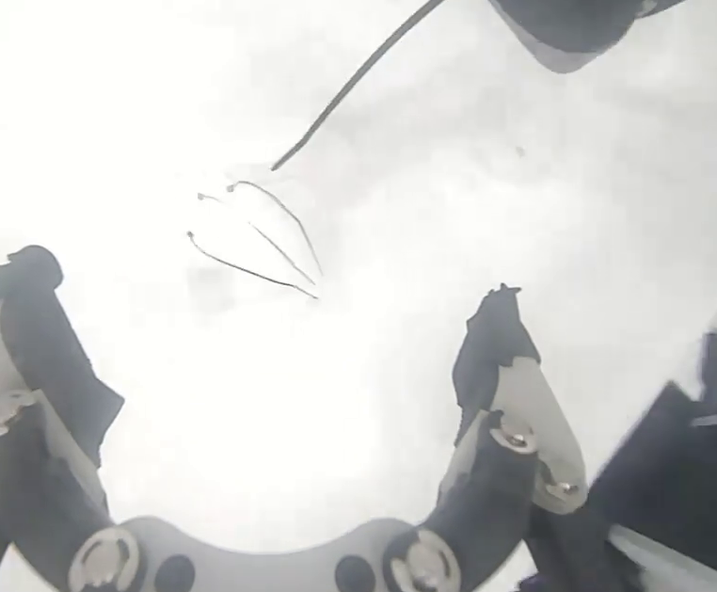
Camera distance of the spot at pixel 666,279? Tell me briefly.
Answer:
About 0.38 meters.
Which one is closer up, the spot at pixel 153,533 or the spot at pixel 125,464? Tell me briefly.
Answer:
The spot at pixel 153,533 sits closer.
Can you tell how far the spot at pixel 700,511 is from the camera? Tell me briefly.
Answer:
Estimated at 0.55 meters.
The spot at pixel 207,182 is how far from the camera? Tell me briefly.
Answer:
Estimated at 0.26 meters.
